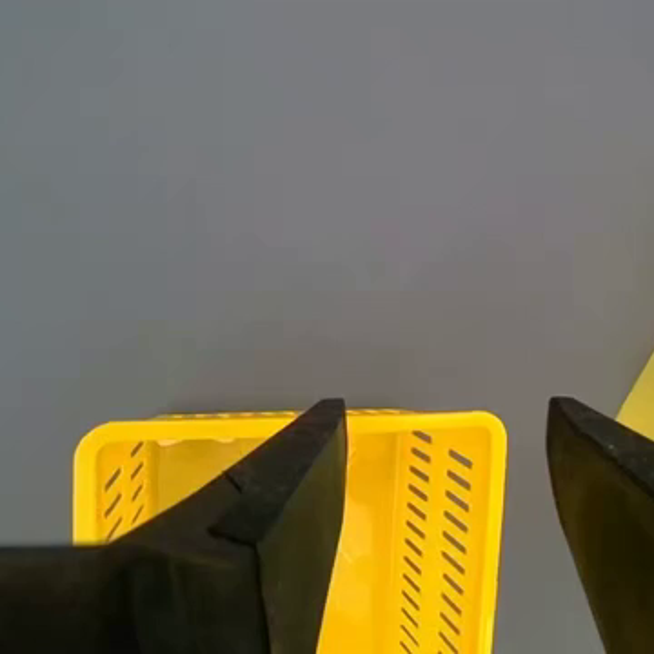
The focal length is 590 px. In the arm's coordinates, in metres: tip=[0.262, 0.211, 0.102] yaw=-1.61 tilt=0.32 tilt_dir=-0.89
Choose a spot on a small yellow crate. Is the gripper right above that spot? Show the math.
Small yellow crate: pixel (382, 527)
Going straight down, the gripper lands at: (356, 332)
Error right in the picture ≈ 0.009 m
Error up in the picture ≈ -0.076 m
Picture right, in the arm's axes = (cos(yaw), sin(yaw)) = (cos(-1.61), sin(-1.61)) = (-0.039, -0.999)
Picture up, in the arm's axes = (-sin(yaw), cos(yaw)) = (0.999, -0.039)
Move = error right × picture right + error up × picture up = 0.009 × (-0.039, -0.999) + (-0.076) × (0.999, -0.039) = (-0.076, -0.006) m
New position = tip + move = (0.262, 0.211) + (-0.076, -0.006) = (0.186, 0.205) m
Length of the move = √((-0.076)² + (-0.006)²) = 0.076 m
Lined up (within 0.02 m)? 0.076 ≥ 0.02, so no
